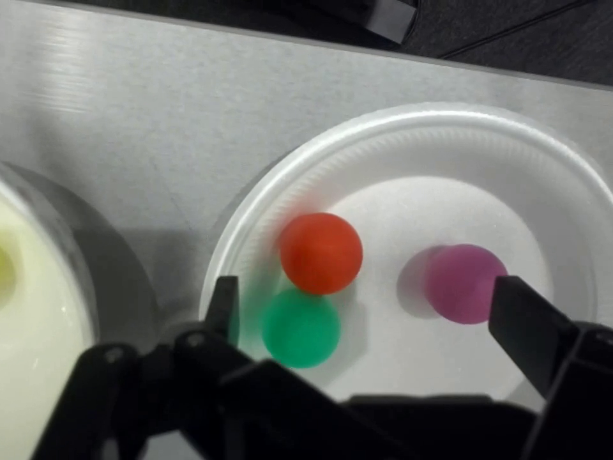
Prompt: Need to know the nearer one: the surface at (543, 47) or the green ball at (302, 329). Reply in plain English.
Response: Out of the surface at (543, 47) and the green ball at (302, 329), closest to the camera is the green ball at (302, 329).

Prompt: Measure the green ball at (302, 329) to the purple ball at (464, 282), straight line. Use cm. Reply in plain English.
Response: The distance separating the green ball at (302, 329) and the purple ball at (464, 282) is roughly 8.3 centimeters.

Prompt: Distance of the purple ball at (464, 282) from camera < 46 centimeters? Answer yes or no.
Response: yes

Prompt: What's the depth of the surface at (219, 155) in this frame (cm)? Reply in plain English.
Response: The distance between the lens and the surface at (219, 155) is 24.0 centimeters.

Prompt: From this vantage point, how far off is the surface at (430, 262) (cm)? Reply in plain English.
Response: In this image, the depth of the surface at (430, 262) is roughly 26.0 centimeters.

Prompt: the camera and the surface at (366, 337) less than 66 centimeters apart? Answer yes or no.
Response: yes

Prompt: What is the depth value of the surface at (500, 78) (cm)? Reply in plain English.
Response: The surface at (500, 78) is at a depth of 25.1 centimeters.

